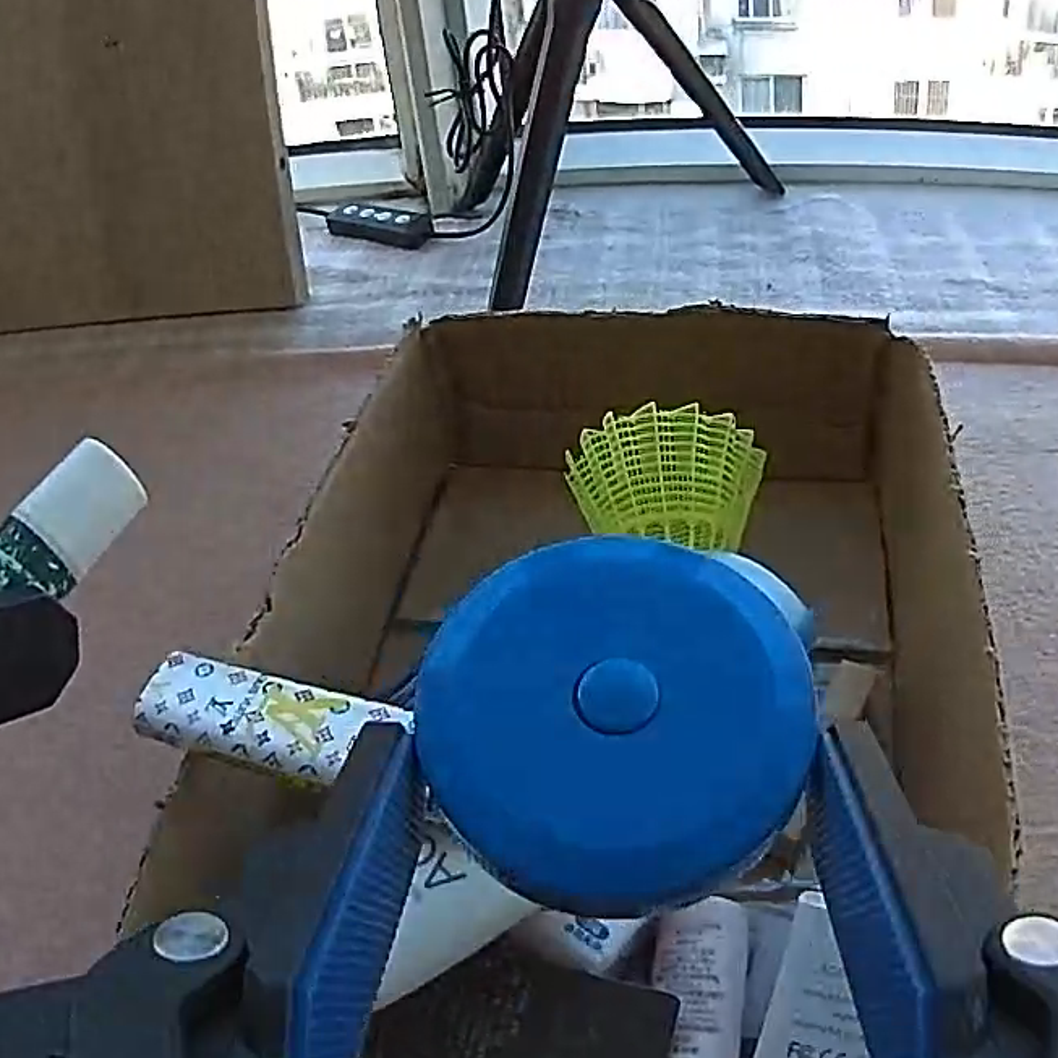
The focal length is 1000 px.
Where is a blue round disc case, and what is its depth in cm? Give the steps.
Location: (619, 729)
Opposite edges: (462, 835), (774, 601)
Span in pixels = √((774 − 462)² + (835 − 601)²) = 390 px
Actual span ≈ 4.8 cm
Depth = focal length × actual span / span in pixels = 1000 × 4.8 / 390 = 12.3 cm
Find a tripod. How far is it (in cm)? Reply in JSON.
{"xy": [546, 65], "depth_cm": 42.5}
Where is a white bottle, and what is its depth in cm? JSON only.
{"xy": [700, 956], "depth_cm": 19.3}
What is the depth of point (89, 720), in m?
0.288
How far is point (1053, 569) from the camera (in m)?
0.308
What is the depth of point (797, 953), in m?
0.177
